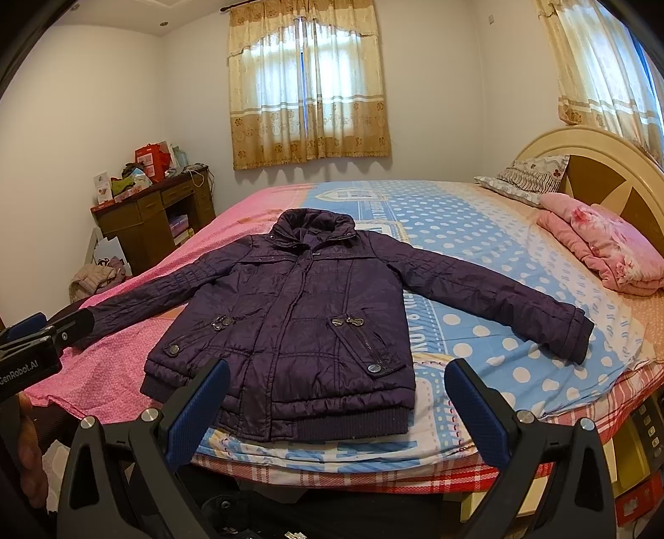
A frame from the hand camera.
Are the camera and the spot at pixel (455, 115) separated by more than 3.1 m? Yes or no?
No.

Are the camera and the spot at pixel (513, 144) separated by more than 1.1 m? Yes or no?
Yes.

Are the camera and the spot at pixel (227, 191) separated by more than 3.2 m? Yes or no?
No.

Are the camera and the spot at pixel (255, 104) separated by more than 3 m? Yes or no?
No.

